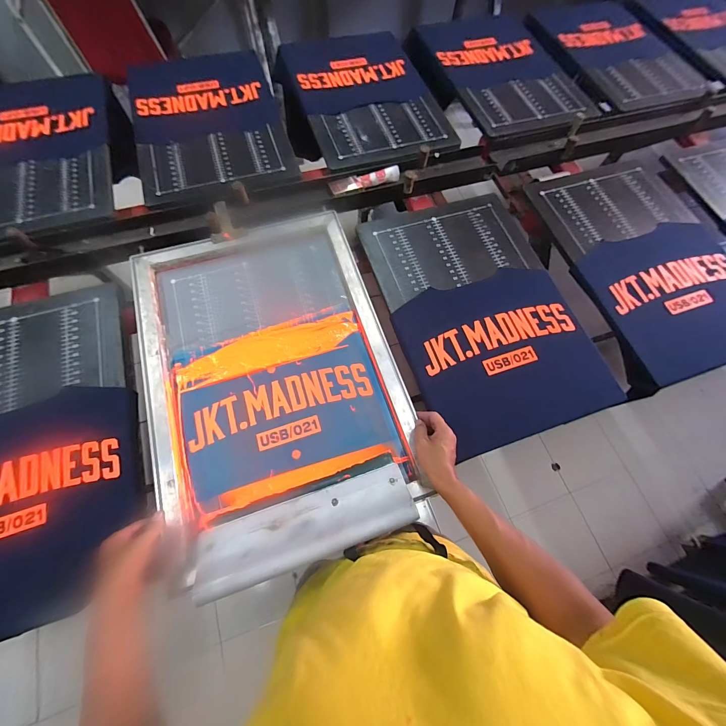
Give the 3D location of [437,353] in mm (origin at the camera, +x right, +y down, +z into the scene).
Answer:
(157, -20, 655)

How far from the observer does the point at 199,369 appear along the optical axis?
0.61 metres

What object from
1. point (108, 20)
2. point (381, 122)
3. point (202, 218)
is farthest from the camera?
point (108, 20)

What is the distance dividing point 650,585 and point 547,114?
4.236 ft

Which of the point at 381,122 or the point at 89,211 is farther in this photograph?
the point at 381,122

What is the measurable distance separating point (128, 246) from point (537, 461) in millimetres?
1566

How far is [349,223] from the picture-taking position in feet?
2.48

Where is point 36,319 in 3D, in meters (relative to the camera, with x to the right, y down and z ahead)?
(-0.673, -0.090, 0.639)

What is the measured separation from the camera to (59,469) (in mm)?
541

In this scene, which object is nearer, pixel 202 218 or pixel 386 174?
pixel 202 218

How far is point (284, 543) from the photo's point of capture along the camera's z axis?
476 mm

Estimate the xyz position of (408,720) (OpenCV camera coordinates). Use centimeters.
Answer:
(2.9, 23.0, 20.0)

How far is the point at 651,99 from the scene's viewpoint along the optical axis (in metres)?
0.95

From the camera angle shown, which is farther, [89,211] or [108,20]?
[108,20]

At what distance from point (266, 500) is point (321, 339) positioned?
31.9cm

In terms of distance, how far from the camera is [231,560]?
1.512 feet

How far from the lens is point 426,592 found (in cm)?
32.5

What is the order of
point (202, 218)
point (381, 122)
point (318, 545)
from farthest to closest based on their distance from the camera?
point (381, 122) → point (202, 218) → point (318, 545)

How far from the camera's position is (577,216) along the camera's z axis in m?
0.79

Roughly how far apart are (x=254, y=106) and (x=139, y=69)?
1.395 ft

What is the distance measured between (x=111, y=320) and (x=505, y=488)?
1416 mm

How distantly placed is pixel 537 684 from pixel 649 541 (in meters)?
1.49

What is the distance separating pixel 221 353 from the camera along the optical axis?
63.0 centimetres
